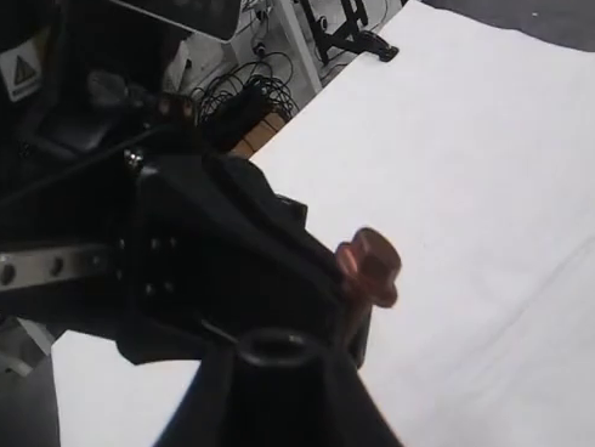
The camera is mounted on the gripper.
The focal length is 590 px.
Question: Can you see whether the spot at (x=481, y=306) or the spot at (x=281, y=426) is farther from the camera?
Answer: The spot at (x=481, y=306).

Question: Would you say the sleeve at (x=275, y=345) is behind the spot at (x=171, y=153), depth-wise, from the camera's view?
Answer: No.

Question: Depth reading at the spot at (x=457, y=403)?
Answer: 35.1 cm.

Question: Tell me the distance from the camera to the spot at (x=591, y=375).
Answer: 32.3 cm.

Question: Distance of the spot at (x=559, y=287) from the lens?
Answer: 36.6 cm.

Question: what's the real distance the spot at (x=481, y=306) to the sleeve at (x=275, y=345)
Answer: 30.4 cm.

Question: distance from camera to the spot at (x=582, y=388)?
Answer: 32.2 cm.

